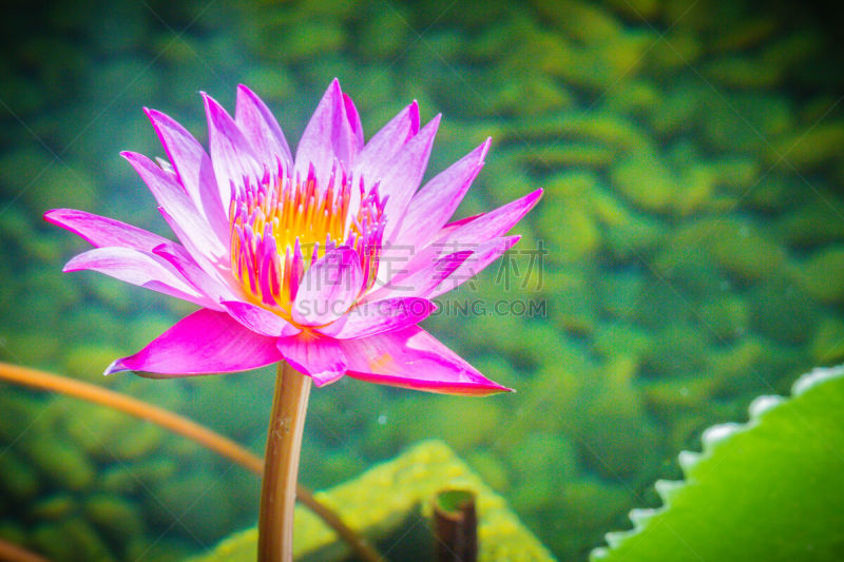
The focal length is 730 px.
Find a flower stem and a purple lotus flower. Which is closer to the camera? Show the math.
Flower stem: pixel (281, 466), depth ≈ 19.0 cm
Purple lotus flower: pixel (302, 245), depth ≈ 21.6 cm
Comparison: 19.0 < 21.6
Closer: flower stem
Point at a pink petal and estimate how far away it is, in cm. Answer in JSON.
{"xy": [203, 349], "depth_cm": 18.0}
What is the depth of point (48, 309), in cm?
31.8
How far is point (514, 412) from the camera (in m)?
0.290
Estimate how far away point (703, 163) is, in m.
0.314
